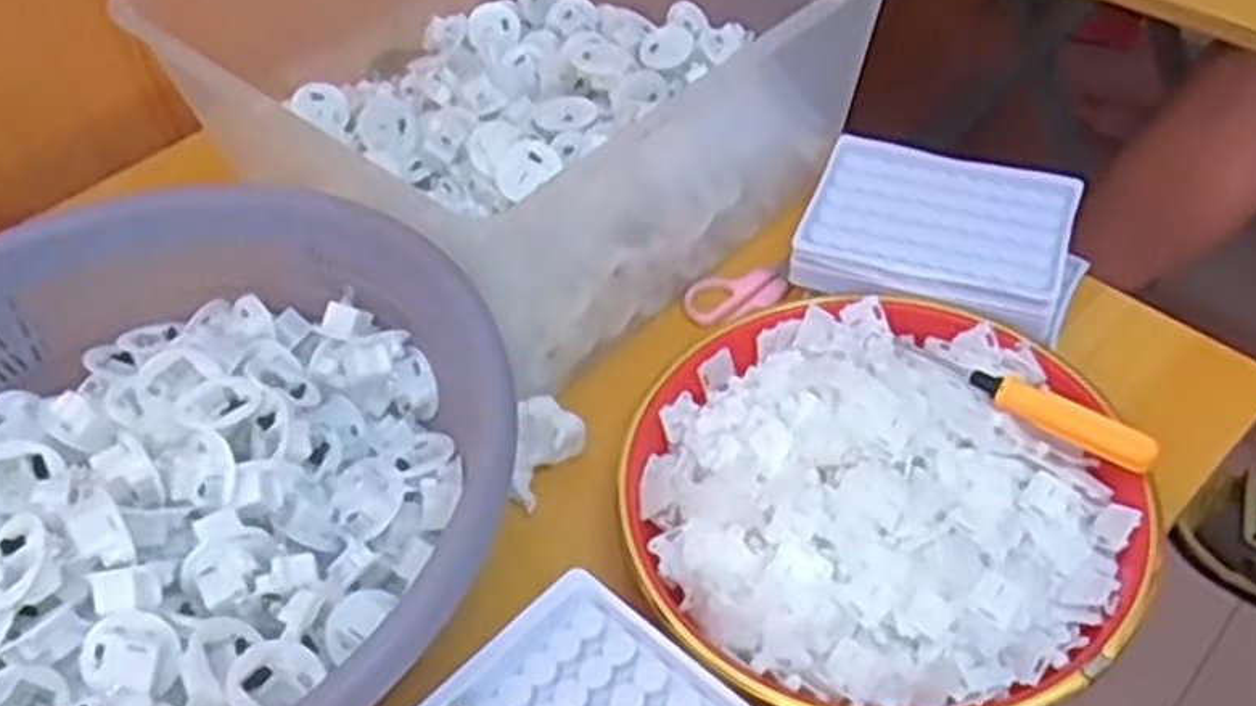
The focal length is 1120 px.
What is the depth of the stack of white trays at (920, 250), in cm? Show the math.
Edge pixels: (806, 206), (1085, 269)
True size ~ 15.0 cm
Apparent size = sqrt((1085 - 806)**2 + (269 - 206)**2) = 286 px
Depth = focal length * true size / apparent size = 1120 * 15.0 / 286 = 58.7 cm
